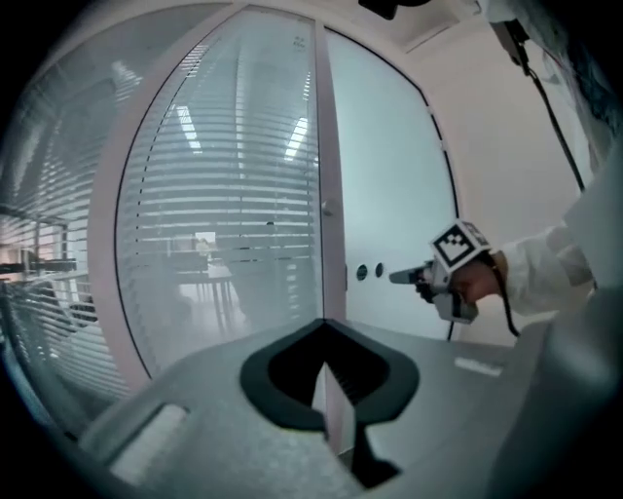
is pixel (373,124) behind pixel (310,249) depth-wise
A) Yes B) No
A
Which lies at a shorter distance from the camera: pixel (398,178) or pixel (240,228)?
A) pixel (398,178) B) pixel (240,228)
B
Guess how far pixel (211,139) is from the lens.
A) 7.1 inches B) 4.6 inches
A
What is the distance between the camera and pixel (315,180)?
A) 10.3 inches B) 14.7 inches
A
What distance is pixel (450,218) from the camera at?
A) 23.0 inches B) 50.4 inches C) 4.8 inches D) 10.5 inches
A
